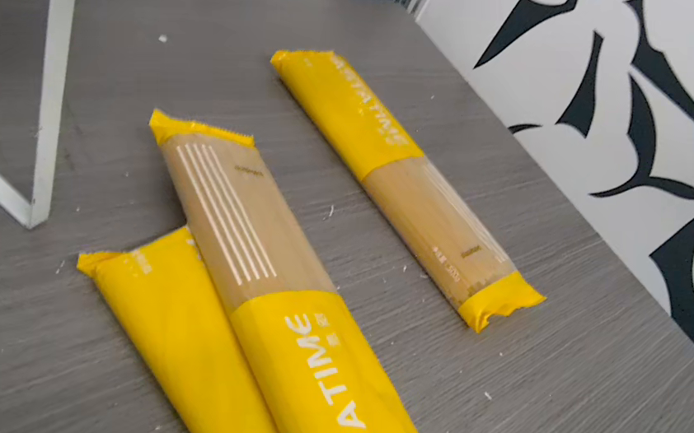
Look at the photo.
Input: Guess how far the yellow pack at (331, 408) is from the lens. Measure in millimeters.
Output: Looks like 272 mm.
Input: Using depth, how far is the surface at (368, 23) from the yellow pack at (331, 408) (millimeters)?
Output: It comes to 533 mm.
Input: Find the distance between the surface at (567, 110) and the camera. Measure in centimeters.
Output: That's 70.1 cm.
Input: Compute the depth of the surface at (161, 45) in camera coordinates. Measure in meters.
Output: 0.485 m from the camera.
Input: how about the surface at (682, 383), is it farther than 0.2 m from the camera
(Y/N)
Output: Y.
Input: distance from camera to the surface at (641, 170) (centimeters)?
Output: The surface at (641, 170) sits about 64.6 cm away.
